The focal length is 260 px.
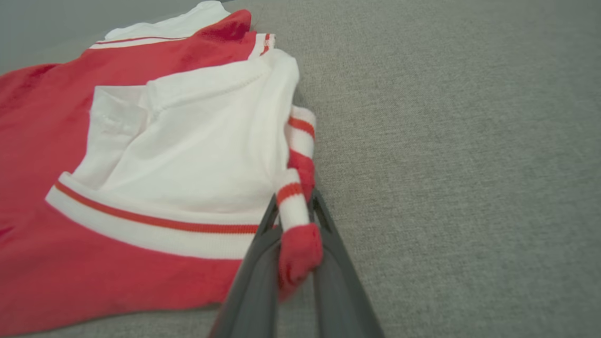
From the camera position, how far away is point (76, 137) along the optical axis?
0.169m

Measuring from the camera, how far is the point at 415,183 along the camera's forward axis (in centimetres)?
13.1

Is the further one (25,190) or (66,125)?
(66,125)

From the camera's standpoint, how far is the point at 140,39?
0.239 meters

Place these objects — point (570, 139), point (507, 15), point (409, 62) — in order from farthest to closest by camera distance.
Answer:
point (507, 15), point (409, 62), point (570, 139)

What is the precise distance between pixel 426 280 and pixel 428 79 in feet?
0.418

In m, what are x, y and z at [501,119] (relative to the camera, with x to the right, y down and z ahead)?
(0.112, -0.028, 0.149)

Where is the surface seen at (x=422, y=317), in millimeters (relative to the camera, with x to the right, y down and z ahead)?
(47, 58, 101)

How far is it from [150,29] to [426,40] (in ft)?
0.854

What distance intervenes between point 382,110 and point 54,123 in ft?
0.784

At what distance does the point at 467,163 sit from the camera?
0.134 m

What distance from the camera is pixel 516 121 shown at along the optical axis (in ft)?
0.483

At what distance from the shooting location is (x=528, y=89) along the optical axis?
0.161 metres

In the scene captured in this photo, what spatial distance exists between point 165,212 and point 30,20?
0.832 meters

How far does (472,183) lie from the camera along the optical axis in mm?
128

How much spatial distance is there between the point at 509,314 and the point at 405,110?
11.0 cm

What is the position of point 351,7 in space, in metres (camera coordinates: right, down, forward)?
(0.048, -0.153, 0.250)

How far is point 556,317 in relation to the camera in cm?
9.6

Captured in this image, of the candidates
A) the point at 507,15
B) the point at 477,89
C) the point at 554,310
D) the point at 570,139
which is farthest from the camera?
the point at 507,15

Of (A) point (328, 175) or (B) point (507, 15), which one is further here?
(B) point (507, 15)

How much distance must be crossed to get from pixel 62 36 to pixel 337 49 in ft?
2.574

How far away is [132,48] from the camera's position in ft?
0.756

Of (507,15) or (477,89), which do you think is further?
(507,15)
